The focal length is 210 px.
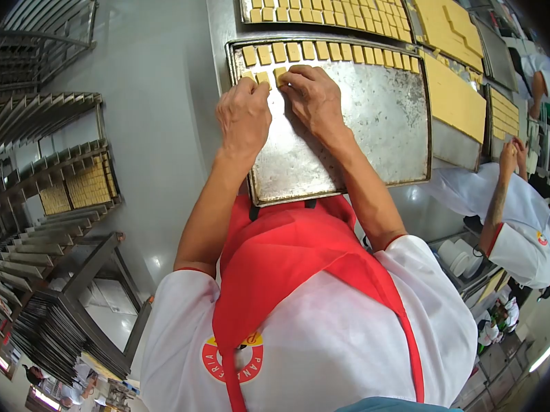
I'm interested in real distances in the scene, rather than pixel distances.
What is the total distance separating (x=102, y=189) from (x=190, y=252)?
1.123 metres

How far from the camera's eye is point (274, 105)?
1.181 ft

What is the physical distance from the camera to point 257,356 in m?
0.168

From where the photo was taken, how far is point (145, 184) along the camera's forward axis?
1.244 m

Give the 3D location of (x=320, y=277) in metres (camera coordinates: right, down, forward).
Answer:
(0.061, 0.094, 0.263)

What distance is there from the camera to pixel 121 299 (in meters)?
1.287

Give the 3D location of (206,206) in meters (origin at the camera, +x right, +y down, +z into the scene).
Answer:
(-0.113, 0.001, 0.336)

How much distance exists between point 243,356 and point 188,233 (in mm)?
234

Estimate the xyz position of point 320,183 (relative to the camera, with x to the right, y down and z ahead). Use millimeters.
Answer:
(92, -46, 423)

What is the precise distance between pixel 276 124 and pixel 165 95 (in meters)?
1.101

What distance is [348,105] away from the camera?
37.7 centimetres

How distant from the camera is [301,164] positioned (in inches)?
16.01

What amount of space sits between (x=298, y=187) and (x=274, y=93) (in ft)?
0.621

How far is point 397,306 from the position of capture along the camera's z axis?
0.655 feet

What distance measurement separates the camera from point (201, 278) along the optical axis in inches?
10.97

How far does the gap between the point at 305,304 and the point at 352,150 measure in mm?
250

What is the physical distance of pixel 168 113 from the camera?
3.641 ft
